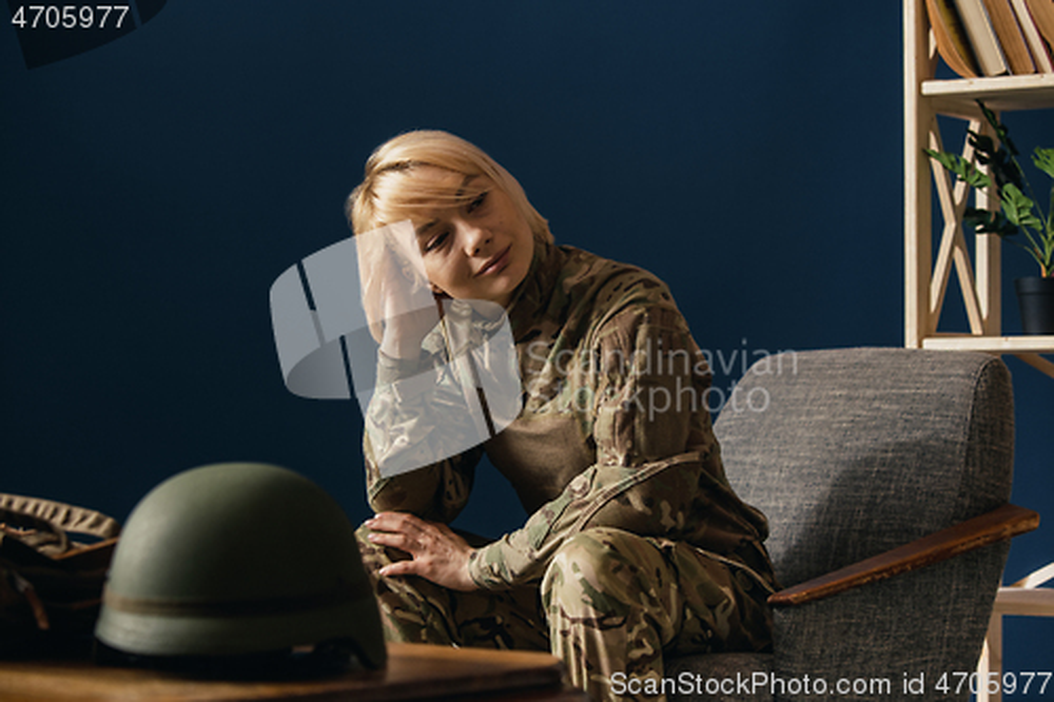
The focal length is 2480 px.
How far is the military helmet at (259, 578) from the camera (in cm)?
198.8
